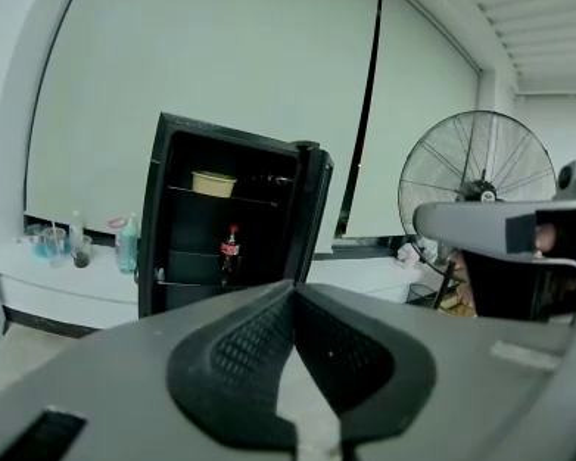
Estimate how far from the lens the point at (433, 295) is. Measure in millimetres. 1873
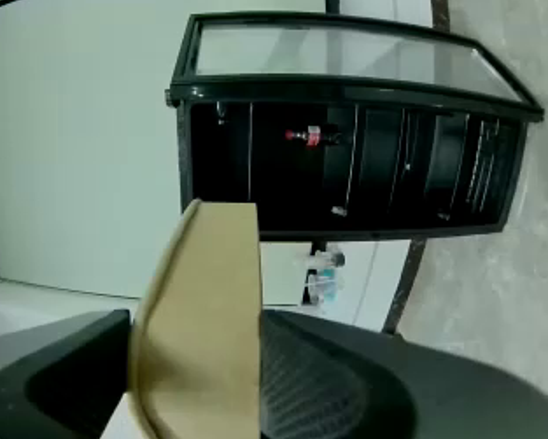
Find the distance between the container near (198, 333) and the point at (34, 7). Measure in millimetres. 1607
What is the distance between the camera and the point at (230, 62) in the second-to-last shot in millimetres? 827
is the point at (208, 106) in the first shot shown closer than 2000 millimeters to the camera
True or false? True
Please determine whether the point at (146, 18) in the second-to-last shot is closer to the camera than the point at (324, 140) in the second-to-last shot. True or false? True
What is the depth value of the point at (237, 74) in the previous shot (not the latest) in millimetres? 862
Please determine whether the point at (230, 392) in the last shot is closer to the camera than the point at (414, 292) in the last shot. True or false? True
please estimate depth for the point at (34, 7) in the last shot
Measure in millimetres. 669
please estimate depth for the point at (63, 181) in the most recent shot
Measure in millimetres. 1046
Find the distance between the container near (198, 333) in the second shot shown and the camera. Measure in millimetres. 96
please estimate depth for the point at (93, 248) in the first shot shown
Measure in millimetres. 927
